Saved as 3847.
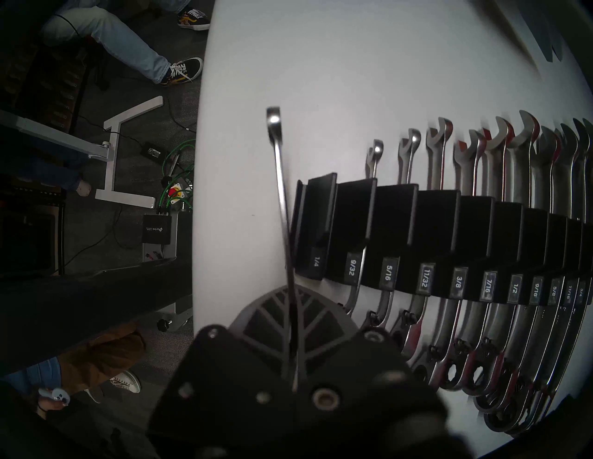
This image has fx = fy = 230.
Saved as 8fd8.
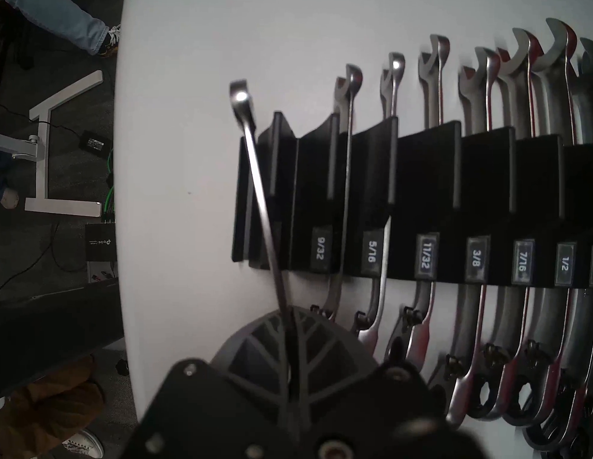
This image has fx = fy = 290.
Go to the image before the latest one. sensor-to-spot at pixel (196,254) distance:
0.150 m
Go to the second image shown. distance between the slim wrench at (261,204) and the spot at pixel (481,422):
0.141 m
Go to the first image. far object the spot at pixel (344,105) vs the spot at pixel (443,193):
the spot at pixel (344,105)
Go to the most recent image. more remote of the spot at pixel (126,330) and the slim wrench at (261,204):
the spot at pixel (126,330)
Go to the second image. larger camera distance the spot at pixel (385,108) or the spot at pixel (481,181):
the spot at pixel (385,108)
